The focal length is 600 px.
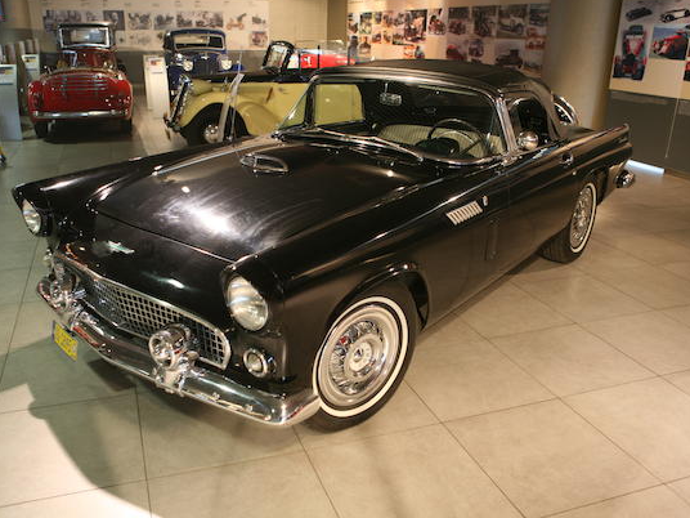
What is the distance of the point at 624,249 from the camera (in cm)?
499

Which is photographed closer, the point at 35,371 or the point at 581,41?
the point at 35,371

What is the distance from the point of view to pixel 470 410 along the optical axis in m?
2.81

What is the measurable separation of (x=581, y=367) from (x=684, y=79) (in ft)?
18.4

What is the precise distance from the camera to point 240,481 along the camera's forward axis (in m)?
2.31

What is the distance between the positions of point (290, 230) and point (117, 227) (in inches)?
31.0

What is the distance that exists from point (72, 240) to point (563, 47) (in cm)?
716

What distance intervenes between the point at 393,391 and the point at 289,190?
3.40 ft

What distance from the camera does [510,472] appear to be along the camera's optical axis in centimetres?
243

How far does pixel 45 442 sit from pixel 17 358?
2.63ft

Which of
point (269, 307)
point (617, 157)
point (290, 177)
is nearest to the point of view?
point (269, 307)

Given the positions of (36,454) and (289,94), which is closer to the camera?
(36,454)

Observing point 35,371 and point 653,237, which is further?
point 653,237

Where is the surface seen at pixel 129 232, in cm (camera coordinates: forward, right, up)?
(251, -91, 11)

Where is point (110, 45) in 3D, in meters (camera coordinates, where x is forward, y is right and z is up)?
(11.28, -4.47, 4.05)

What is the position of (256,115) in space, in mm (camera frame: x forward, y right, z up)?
(7329, -1081, 1757)

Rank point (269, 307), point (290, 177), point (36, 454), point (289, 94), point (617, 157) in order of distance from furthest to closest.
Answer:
point (289, 94) → point (617, 157) → point (290, 177) → point (36, 454) → point (269, 307)

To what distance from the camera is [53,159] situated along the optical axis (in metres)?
7.74

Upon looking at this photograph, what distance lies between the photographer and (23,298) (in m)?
3.76

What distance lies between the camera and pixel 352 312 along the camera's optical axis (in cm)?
235

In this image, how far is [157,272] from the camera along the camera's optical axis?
230cm

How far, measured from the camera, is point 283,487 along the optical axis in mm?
2293

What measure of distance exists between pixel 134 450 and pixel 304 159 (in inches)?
64.8
